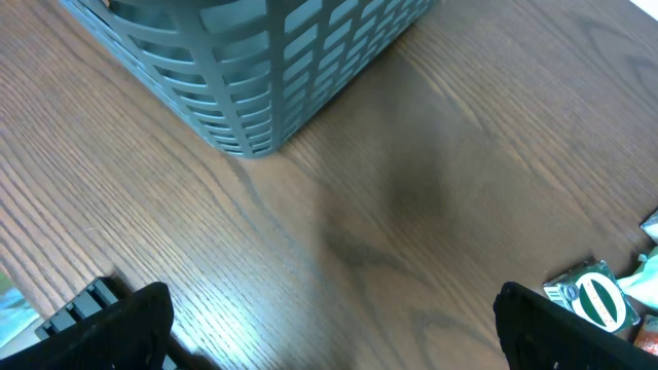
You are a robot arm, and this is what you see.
the basket seen at <245, 62> lateral displacement from the fingertips - 4 cm left
fingertip advance needed to reach the basket seen at <245, 62> - 11 cm
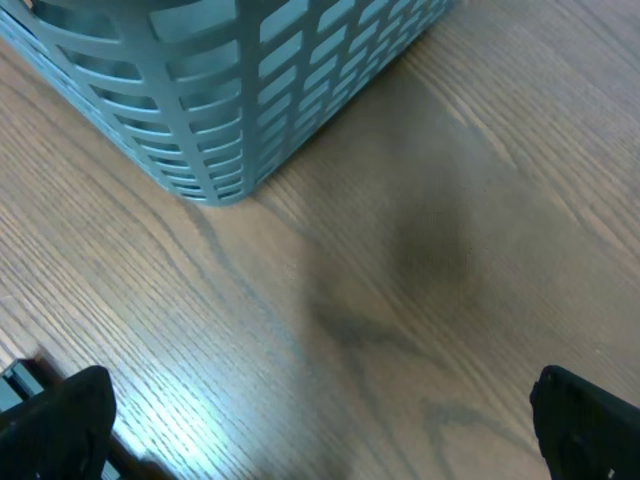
the basket seen at <206, 80> lateral displacement from the fingertips - 4 cm left
fingertip advance needed to reach the basket seen at <206, 80> - 11 cm
